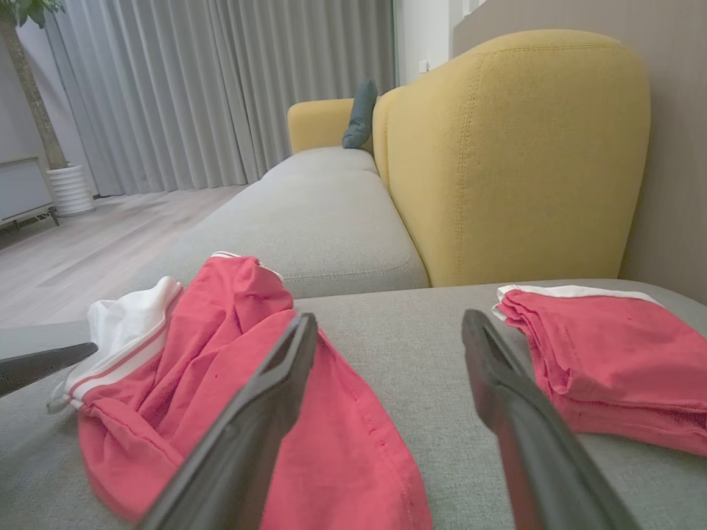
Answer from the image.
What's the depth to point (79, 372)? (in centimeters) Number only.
27.4

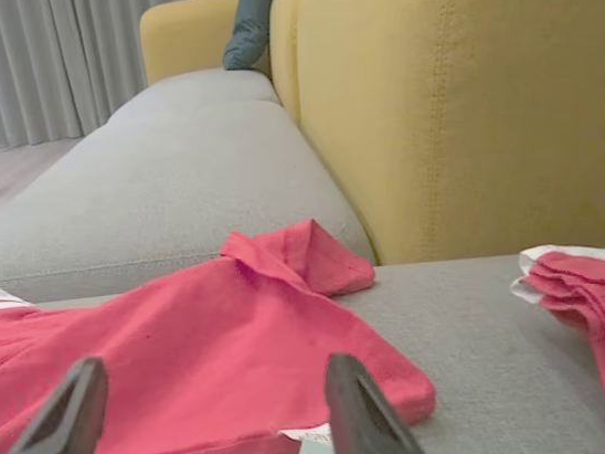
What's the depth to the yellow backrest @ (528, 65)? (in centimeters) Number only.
52.9

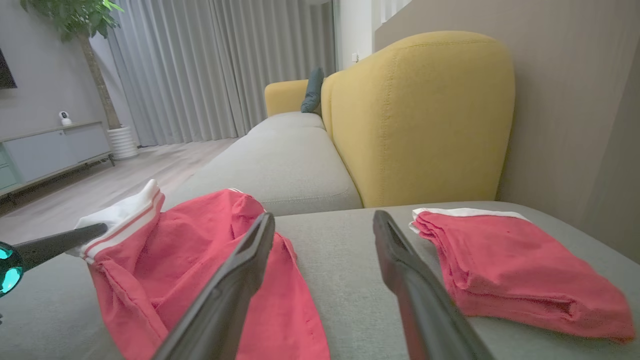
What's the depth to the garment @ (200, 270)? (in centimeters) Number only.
25.3

